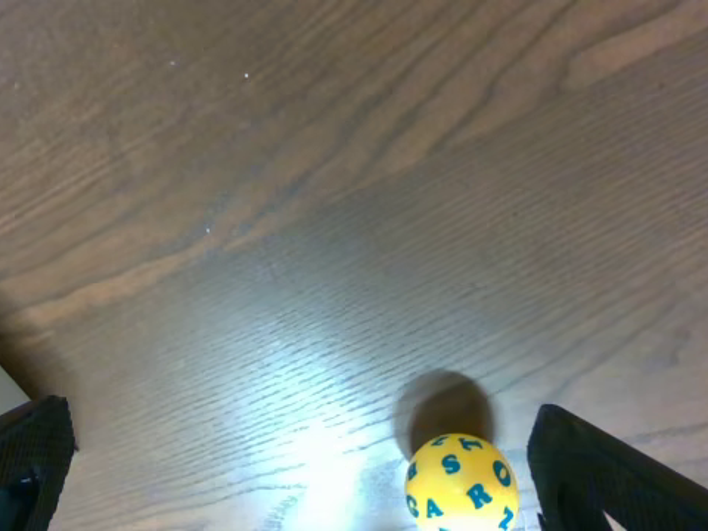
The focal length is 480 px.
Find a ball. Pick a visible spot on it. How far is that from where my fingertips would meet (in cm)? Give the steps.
Where the fingertips would meet: pixel (292, 439), depth: about 9.5 cm
Ball: pixel (463, 496), depth: about 26.5 cm
Forward = object depth - fingertip depth = 26.5 - 9.5 = 17.0 cm
Right of the fingertips: about 9.5 cm
Down from the fingertips: about 9.5 cm
Straight-line distance = sqrt(forward^2 + right^2 + down^2) = sqrt(17.0^2 + 9.5^2 + 9.5^2) = 21.7 cm
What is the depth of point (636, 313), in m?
0.29
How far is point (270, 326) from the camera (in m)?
0.32
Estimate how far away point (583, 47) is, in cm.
25.7
